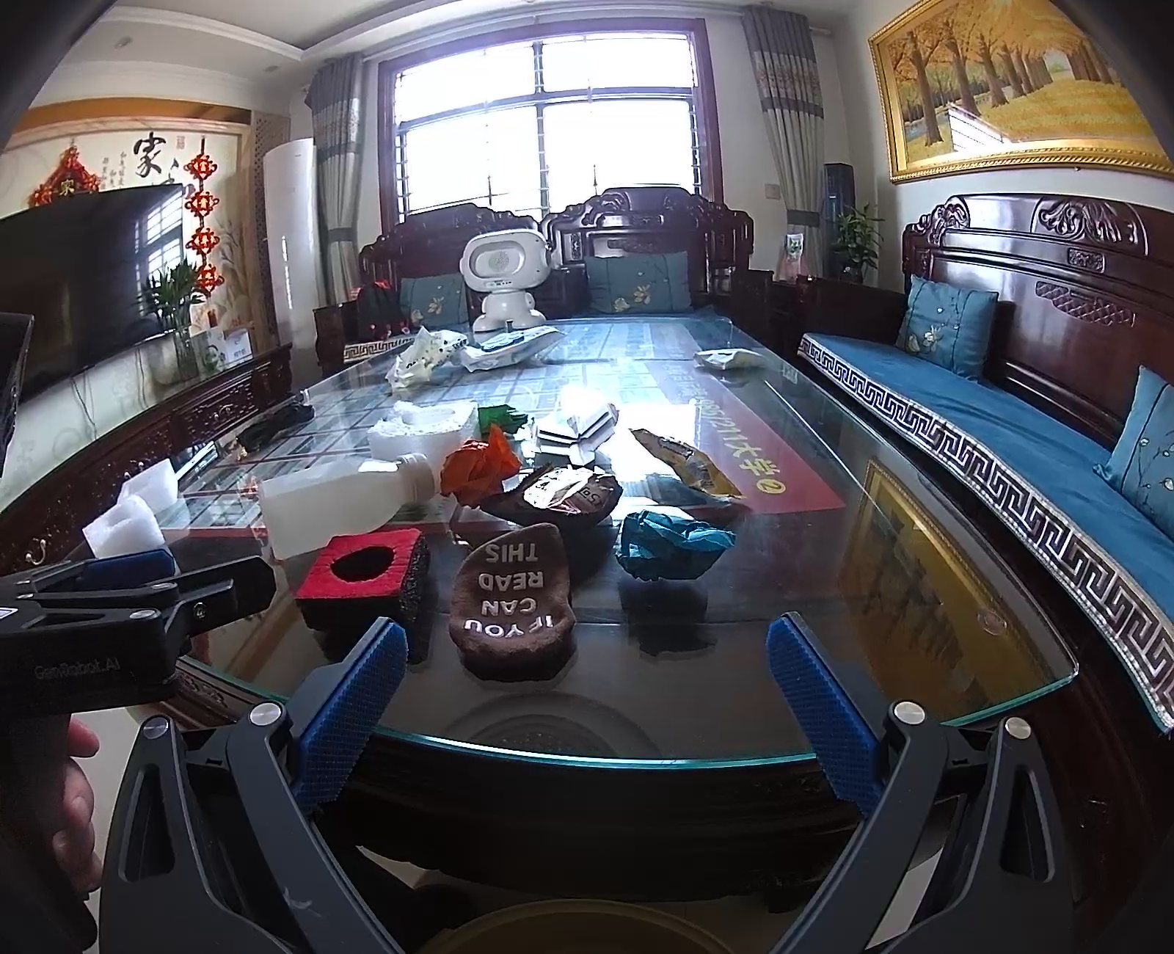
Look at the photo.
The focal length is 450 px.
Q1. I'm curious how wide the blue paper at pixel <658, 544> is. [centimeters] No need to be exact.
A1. 3 centimeters

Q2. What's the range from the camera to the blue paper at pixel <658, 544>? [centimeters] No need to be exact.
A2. 23 centimeters

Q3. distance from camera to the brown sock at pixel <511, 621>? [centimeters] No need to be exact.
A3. 22 centimeters

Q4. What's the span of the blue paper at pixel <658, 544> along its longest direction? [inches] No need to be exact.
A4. 2 inches

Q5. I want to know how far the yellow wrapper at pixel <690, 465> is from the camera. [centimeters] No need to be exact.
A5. 33 centimeters

